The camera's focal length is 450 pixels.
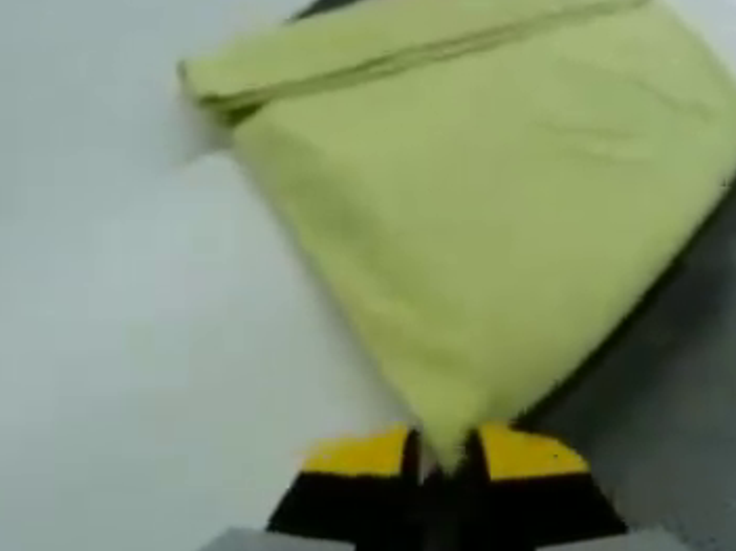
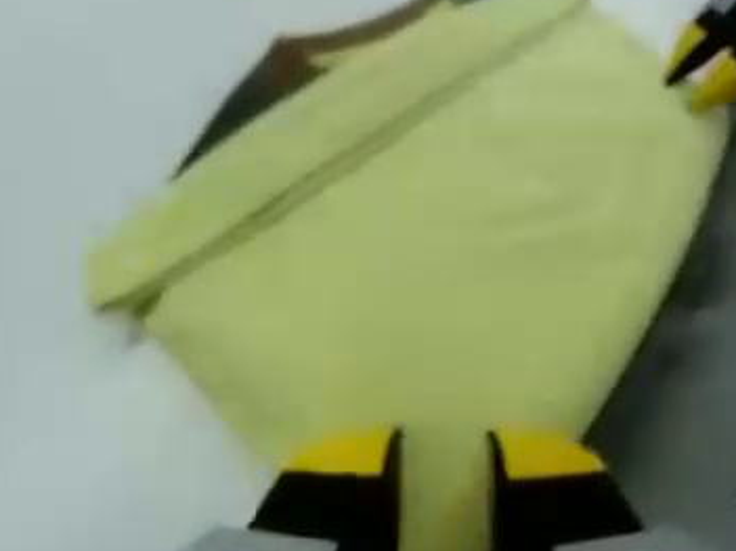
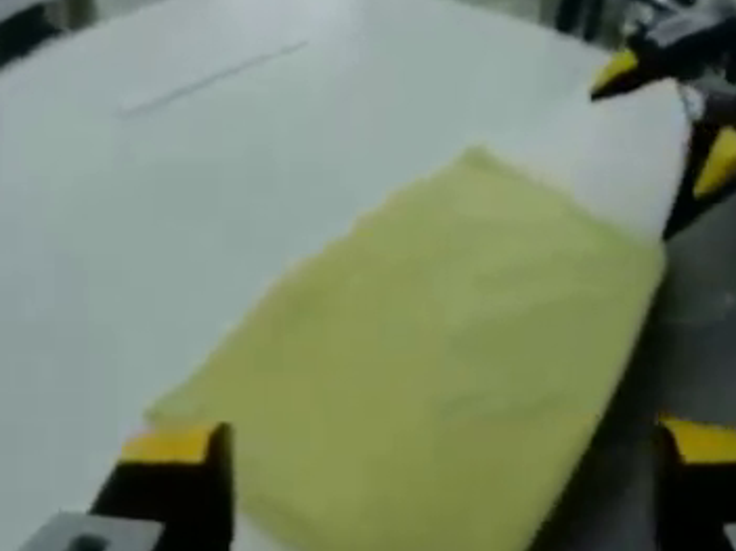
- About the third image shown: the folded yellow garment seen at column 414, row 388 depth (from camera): 0.256 m.
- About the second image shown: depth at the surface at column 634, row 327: 0.163 m.
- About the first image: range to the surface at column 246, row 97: 0.151 m.
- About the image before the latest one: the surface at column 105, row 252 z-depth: 0.146 m.
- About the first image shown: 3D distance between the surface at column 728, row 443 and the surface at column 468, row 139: 0.193 m.
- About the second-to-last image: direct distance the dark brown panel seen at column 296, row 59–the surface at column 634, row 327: 0.202 m.
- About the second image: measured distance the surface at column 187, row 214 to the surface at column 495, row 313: 0.120 m.
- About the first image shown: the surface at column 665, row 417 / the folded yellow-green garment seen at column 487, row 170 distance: 0.133 m.
